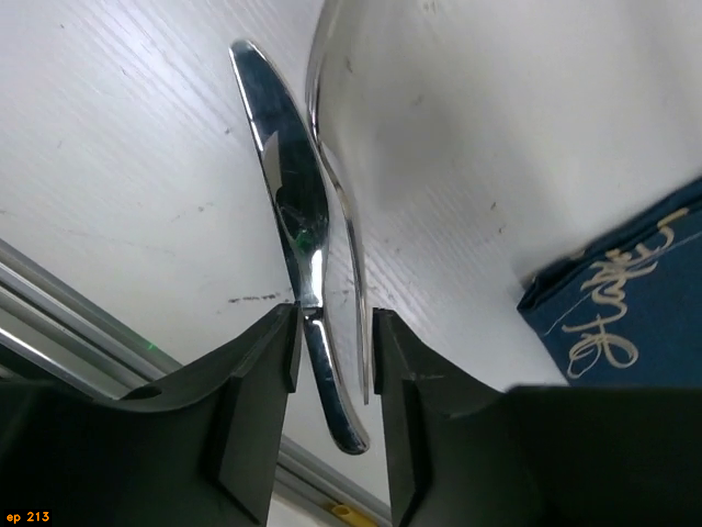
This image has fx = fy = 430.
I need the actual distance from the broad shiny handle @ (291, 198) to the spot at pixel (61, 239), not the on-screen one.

104 mm

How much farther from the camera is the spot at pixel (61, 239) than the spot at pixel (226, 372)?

97 mm

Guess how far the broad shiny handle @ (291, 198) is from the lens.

168 mm

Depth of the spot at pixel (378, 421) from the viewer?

246 mm

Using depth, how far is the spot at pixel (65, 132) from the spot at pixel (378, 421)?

204 mm

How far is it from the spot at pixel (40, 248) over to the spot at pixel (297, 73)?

139 mm

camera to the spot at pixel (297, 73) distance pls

145 mm

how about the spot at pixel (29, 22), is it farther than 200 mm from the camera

No

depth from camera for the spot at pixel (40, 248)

188 mm

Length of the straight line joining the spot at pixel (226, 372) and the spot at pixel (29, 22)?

138 mm

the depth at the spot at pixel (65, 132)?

158 mm

